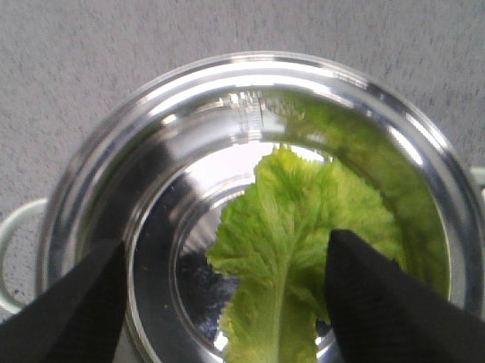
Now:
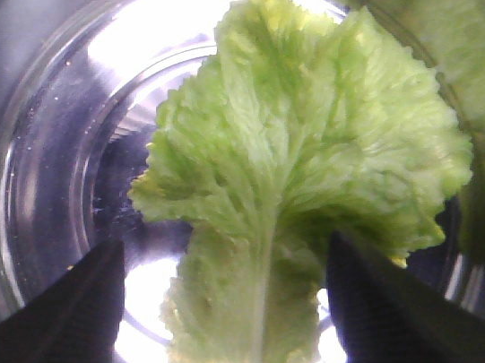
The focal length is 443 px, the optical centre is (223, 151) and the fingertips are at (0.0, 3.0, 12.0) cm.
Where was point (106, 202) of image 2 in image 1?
[189, 265]
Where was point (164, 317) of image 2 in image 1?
[222, 328]
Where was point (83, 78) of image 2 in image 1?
[180, 195]
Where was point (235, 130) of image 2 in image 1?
[265, 222]
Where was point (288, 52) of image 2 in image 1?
[295, 180]
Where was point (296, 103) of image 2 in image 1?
[299, 207]
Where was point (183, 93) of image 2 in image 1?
[236, 203]
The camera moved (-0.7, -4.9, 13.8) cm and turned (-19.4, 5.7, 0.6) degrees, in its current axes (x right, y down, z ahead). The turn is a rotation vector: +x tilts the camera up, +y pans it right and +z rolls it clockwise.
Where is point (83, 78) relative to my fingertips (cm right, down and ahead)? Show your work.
Match in image 1: (180, 195)
Lens distortion: small
Without the rotation = (180, 195) rotated by (19.4, -5.7, -0.6) degrees = (133, 43)
Parallax in x = 133 − 83 = 50 px
Pixels from centre = 133 − 223 = -90 px
Depth = (focal length × move right − pixels from centre × move ahead) / parallax = (443 × (-0.7) − (-90) × 13.8) / 50 = (-310.1 − (-1242)) / 50 = 931.9 / 50 = 18.6 cm
Right of the camera = (x − centre x) × depth / focal length = (83 − 223) × 18.6 / 443 = -5.9 cm
Down from the camera = (y − centre y) × depth / focal length = (78 − 151) × 18.6 / 443 = -3.1 cm
From the fingertips = (right, down, depth) − fingertips = (-5.9, -3.1, 18.6) − (0.0, 3.0, 12.0) = (-5.9, -6.1, 6.6) cm
Between the fingers? no
